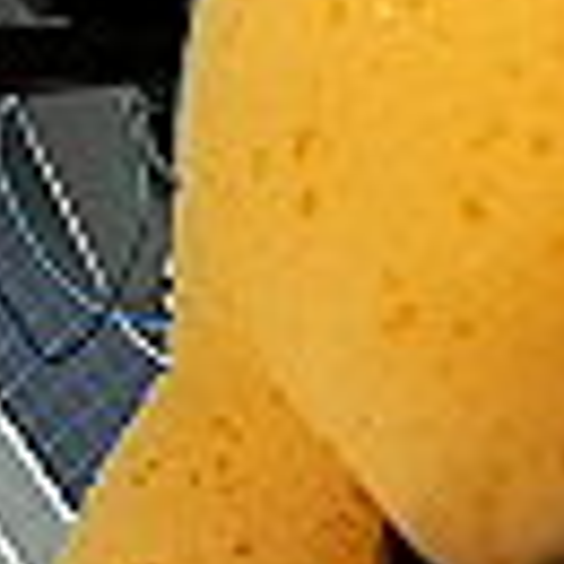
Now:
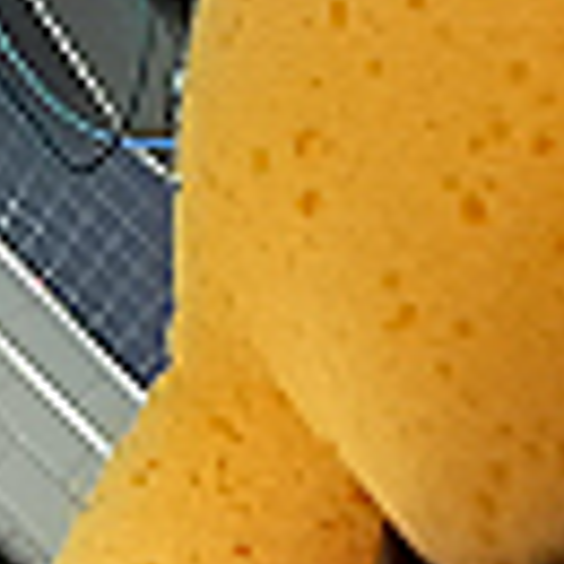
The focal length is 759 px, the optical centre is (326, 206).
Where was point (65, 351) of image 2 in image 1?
[9, 475]
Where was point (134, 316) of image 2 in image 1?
[85, 451]
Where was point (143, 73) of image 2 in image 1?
[134, 251]
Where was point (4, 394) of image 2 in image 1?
out of view
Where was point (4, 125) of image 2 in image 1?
out of view
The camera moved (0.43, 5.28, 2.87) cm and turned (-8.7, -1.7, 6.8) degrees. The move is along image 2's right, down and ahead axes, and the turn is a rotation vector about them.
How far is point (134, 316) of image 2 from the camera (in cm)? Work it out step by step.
Same point in image 1: (85, 451)
Lens distortion: small
Without the rotation = (85, 451) rotated by (8.7, 1.7, -6.8) degrees = (141, 351)
Shift in y = 351 - 316 = 35 px
Pixels from centre = 351 - 206 = 145 px
Depth = (focal length * move down - pixels from centre * move ahead) / shift = (759 * 5.28 - 145 * 2.87) / 35 = (4007.52 - 416.15) / 35 = 3591.37 / 35 = 102.6 cm
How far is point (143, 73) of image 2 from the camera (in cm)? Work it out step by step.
Same point in image 1: (134, 251)
Lens distortion: small
Without the rotation = (134, 251) rotated by (8.7, 1.7, -6.8) degrees = (158, 157)
Shift in y = 157 - 73 = 84 px
Pixels from centre = 157 - 206 = -49 px
Depth = (focal length * move down - pixels from centre * move ahead) / shift = (759 * 5.28 - (-49) * 2.87) / 84 = (4007.52 - (-140.63)) / 84 = 4148.15 / 84 = 49.4 cm
